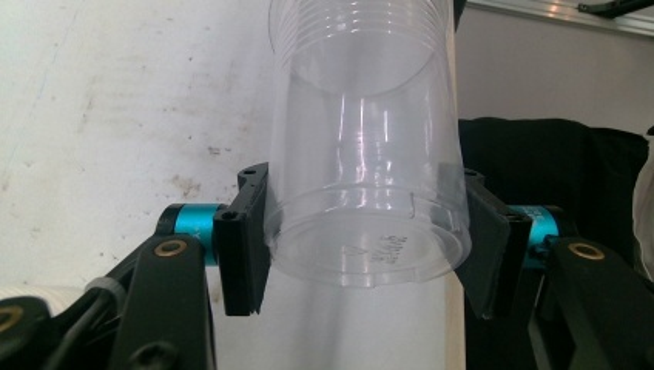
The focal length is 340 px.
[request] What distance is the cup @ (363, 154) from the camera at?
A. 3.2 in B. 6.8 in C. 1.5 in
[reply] A.
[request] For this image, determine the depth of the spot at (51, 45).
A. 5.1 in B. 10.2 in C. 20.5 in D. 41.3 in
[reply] B.
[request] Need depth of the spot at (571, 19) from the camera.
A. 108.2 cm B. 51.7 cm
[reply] A.
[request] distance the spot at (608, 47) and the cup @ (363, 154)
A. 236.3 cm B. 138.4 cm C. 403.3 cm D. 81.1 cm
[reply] B.
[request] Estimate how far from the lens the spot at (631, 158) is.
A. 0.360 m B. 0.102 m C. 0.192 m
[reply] A.
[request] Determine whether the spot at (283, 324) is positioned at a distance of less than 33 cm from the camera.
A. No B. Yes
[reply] B.
